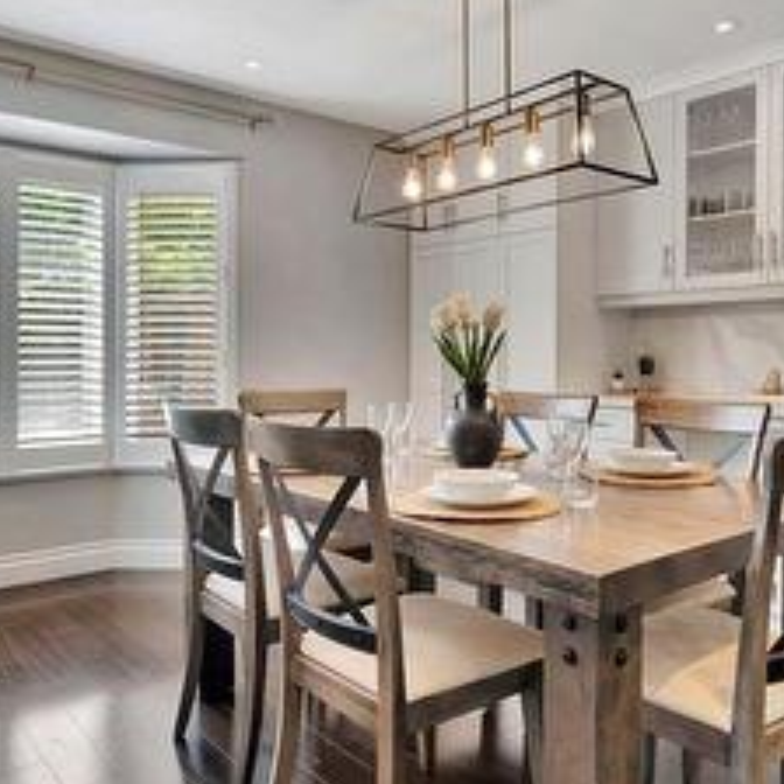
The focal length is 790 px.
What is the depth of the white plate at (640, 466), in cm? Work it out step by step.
Opposite edges: (600, 465), (690, 467)
Real size ≈ 24.9 cm
Size in the image = √((690 - 600)² + (467 - 465)²) = 90 px
Depth = focal length × real size / size in the image = 790 × 24.9 / 90 = 218.6 cm
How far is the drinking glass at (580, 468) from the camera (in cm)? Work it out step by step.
Opposite edges: (577, 427), (583, 510)
Real size ≈ 19.9 cm
Size in the image = √((583 - 577)² + (510 - 427)²) = 83 px
Depth = focal length × real size / size in the image = 790 × 19.9 / 83 = 189.4 cm
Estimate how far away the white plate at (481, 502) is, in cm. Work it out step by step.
Opposite edges: (426, 500), (538, 498)
Real size ≈ 24.4 cm
Size in the image = √((538 - 426)² + (500 - 498)²) = 112 px
Depth = focal length × real size / size in the image = 790 × 24.4 / 112 = 172.1 cm
